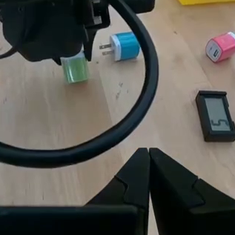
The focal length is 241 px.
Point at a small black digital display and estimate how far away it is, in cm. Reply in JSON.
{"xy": [217, 115], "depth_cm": 27.5}
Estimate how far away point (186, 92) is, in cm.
30.8
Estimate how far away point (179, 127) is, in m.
0.28
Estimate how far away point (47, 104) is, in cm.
28.4
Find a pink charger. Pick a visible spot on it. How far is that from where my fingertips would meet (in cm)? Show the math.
Where the fingertips would meet: at (147, 156), depth: about 10.9 cm
Pink charger: at (223, 46), depth: about 32.1 cm
Forward = object depth - fingertip depth = 32.1 - 10.9 = 21.2 cm
Right of the fingertips: about 12.3 cm
Down from the fingertips: about -11.1 cm
Straight-line distance = sqrt(forward^2 + right^2 + down^2) = sqrt(21.2^2 + 12.3^2 + (-11.1)^2) = 26.9 cm
